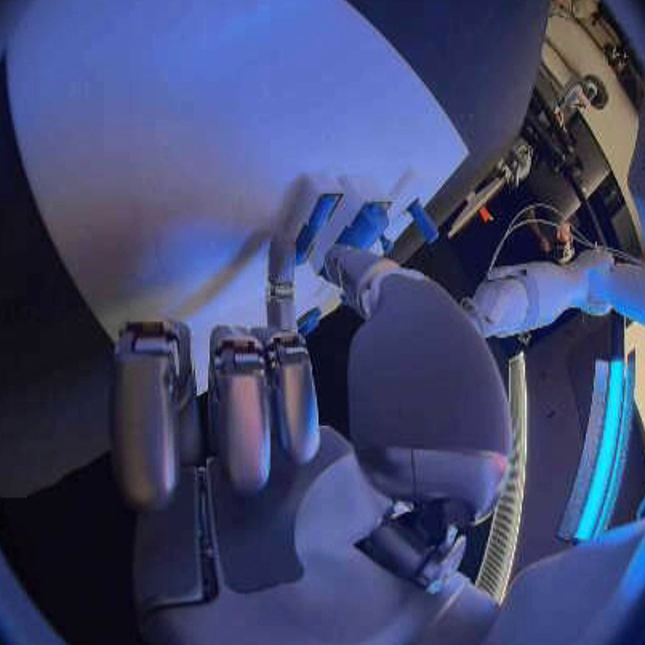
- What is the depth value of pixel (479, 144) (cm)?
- 23.4 centimeters
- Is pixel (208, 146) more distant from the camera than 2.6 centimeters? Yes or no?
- yes
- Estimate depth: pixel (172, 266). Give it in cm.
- 8.6 centimeters
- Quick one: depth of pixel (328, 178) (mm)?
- 111 millimeters
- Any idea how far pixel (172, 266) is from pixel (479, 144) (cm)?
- 39.9 centimeters
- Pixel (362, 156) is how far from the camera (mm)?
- 113 millimeters
